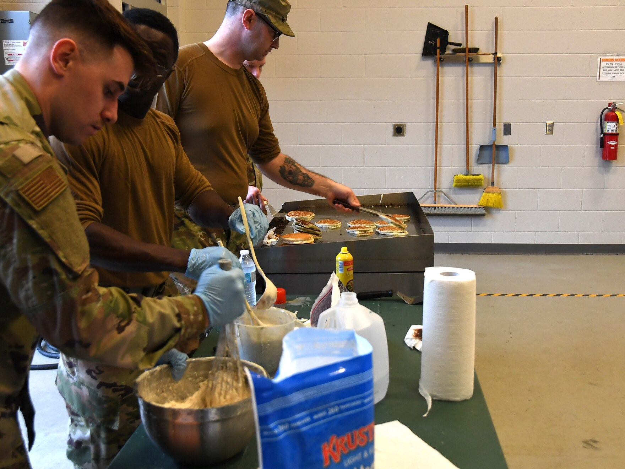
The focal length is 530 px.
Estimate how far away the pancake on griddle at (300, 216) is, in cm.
333.0
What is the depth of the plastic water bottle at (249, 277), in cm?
176.7
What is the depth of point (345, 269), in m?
1.814
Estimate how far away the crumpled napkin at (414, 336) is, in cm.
148.8
